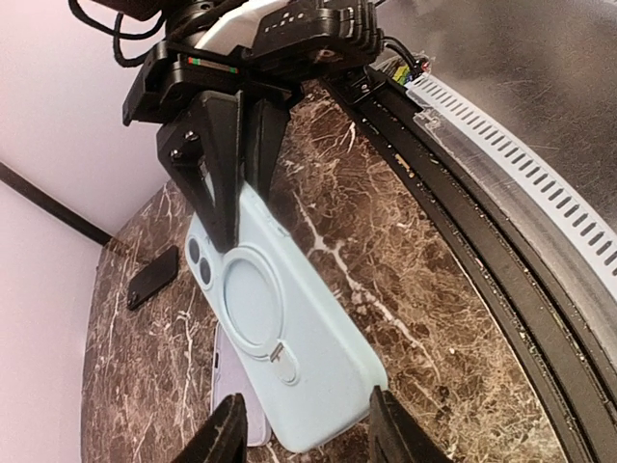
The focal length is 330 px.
Operator: Looking at this photo, what's the depth of the spot at pixel x=206, y=68 in cm?
Robot: 14.6 centimetres.
Operator: What depth does the camera see the phone at x=200, y=263 at in cm?
Robot: 19.7 centimetres.
Operator: Kindly provide the distance between the phone at x=200, y=263 and the spot at pixel x=347, y=251. I need it in cm.
Robot: 17.7 centimetres.
Operator: If you stretched a string from the spot at pixel x=535, y=212 straight to the spot at pixel x=206, y=68, how long would it be in cm?
Robot: 27.2 centimetres.
Operator: Of the two, the spot at pixel x=370, y=198 and the spot at pixel x=174, y=48, which is closest to the camera?
Robot: The spot at pixel x=174, y=48.
Operator: Tell me how far into the scene the spot at pixel x=168, y=197 sits, measured from the camera. I need it in cm.
Robot: 67.2 centimetres.
Operator: How far back from the spot at pixel x=535, y=212 is the spot at pixel x=347, y=251 along the optical axis in cm?
Robot: 10.1 centimetres.
